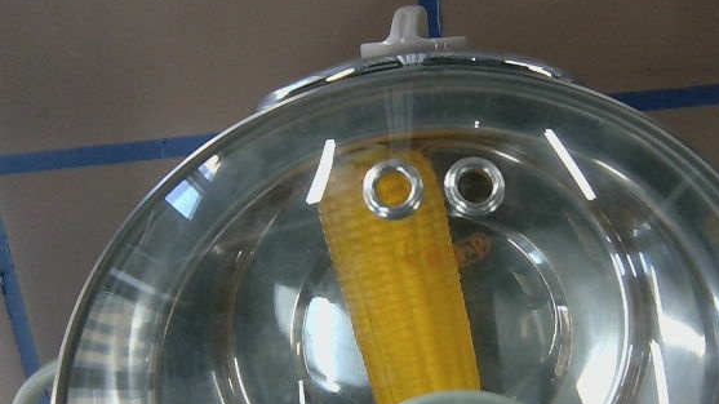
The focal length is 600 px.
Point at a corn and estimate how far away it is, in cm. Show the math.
Location: (407, 313)
Edges: (342, 289), (457, 261)
Apparent size = √((457 − 342)² + (289 − 261)²) = 118 px
Physical size ≈ 4.7 cm
Depth = focal length × physical size / apparent size = 600 × 4.7 / 118 = 23.9 cm
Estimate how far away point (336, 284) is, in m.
0.272
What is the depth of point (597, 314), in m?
0.275
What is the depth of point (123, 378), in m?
0.195
